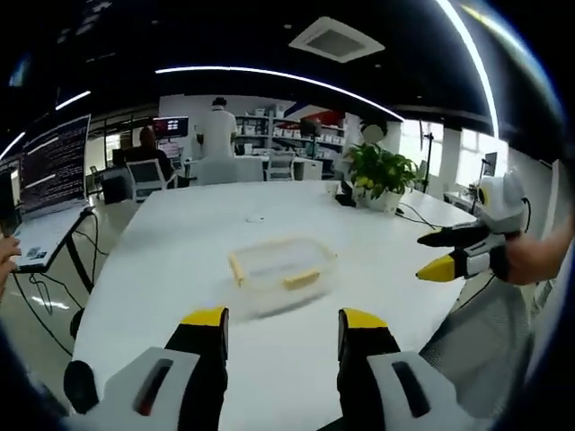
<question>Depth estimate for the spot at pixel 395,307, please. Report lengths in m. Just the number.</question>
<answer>0.298</answer>
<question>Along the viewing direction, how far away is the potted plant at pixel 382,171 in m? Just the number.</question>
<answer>0.763</answer>
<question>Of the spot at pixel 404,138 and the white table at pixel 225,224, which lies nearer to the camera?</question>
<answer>white table at pixel 225,224</answer>
